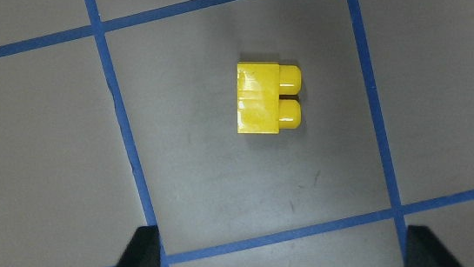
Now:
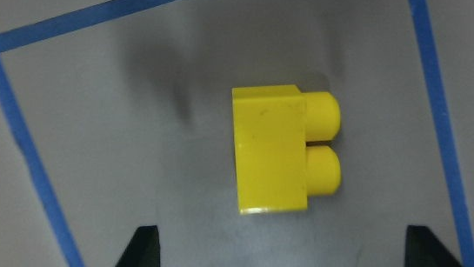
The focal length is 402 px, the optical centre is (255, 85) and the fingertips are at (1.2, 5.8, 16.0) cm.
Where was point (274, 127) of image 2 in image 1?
[260, 81]
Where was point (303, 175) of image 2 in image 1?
[277, 112]
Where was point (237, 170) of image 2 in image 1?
[237, 110]
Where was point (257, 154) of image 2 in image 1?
[250, 96]
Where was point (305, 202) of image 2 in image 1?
[277, 129]
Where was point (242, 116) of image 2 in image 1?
[240, 75]
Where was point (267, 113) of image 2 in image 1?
[255, 73]
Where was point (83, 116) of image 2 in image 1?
[148, 74]
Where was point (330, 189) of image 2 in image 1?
[294, 124]
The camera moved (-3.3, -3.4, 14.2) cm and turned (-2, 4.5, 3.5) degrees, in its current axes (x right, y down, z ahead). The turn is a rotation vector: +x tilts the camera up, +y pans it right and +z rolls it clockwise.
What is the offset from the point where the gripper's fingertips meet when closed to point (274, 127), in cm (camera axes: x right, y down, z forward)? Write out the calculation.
Match in image 1: (260, 81)
Lens distortion: small
With the camera's turn undone = (260, 81) rotated by (2, -4.5, -3.5) degrees = (228, 68)
Shift in y = 68 − 127 = -59 px
Pixels from centre = 68 − 85 = -17 px
Depth = (focal length × move down − pixels from centre × move ahead) / shift = (402 × (-3.4) − (-17) × 14.2) / (-59) = (-1366.8 − (-241.4)) / (-59) = -1125.4 / (-59) = 19.1 cm
Right of the camera = (x − centre x) × depth / focal length = (274 − 255) × 19.1 / 402 = 0.9 cm
Down from the camera = (y − centre y) × depth / focal length = (127 − 85) × 19.1 / 402 = 2.0 cm
Offset = (right, down, depth) − fingertips = (0.9, 2.0, 19.1) − (1.2, 5.8, 16.0) = (-0.3, -3.8, 3.1) cm
Would the fingertips close on that exact spot? no
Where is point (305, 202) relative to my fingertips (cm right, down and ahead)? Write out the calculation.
Match in image 1: (277, 129)
Lens distortion: small
With the camera's turn undone = (277, 129) rotated by (2, -4.5, -3.5) degrees = (248, 114)
Shift in y = 114 − 202 = -88 px
Pixels from centre = 114 − 85 = 29 px
Depth = (focal length × move down − pixels from centre × move ahead) / shift = (402 × (-3.4) − 29 × 14.2) / (-88) = (-1366.8 − 411.8) / (-88) = -1778.6 / (-88) = 20.2 cm
Right of the camera = (x − centre x) × depth / focal length = (305 − 255) × 20.2 / 402 = 2.5 cm
Down from the camera = (y − centre y) × depth / focal length = (202 − 85) × 20.2 / 402 = 5.9 cm
Offset = (right, down, depth) − fingertips = (2.5, 5.9, 20.2) − (1.2, 5.8, 16.0) = (1.3, 0.1, 4.2) cm
Would the fingertips close on that exact spot? no
